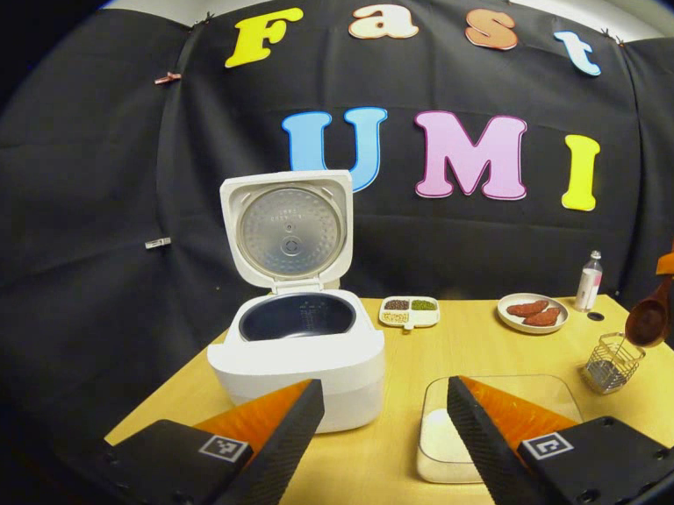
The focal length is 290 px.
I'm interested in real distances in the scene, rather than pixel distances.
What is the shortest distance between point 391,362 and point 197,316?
2.627 feet

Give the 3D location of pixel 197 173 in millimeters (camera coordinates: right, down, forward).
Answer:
(-513, -320, 888)

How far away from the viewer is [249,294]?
3.366 feet

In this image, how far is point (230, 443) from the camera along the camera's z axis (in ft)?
0.23

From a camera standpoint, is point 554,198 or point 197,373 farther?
point 554,198

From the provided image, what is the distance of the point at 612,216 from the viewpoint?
24.54 inches

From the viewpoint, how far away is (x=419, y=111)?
0.70 m

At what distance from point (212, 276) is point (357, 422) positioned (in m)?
0.85

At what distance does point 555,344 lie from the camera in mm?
466

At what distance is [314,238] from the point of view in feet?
1.73

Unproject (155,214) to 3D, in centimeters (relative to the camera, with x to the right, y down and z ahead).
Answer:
(-65.3, -15.3, 84.3)

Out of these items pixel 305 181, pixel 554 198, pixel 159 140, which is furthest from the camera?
pixel 159 140

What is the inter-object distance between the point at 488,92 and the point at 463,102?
9.5cm

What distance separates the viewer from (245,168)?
2.852ft

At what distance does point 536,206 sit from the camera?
2.306 ft

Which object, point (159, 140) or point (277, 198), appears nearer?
point (277, 198)

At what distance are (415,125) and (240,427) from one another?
2.780 ft

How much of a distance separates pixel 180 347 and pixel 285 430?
1.08 m

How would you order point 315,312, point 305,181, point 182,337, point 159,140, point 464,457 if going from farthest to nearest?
point 182,337 > point 159,140 > point 315,312 > point 305,181 > point 464,457

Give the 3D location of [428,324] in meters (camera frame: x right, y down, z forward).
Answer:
(0.221, 0.203, 0.641)

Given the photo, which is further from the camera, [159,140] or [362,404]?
[159,140]

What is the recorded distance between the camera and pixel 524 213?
0.72 metres

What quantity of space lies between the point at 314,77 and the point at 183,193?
2.067 ft
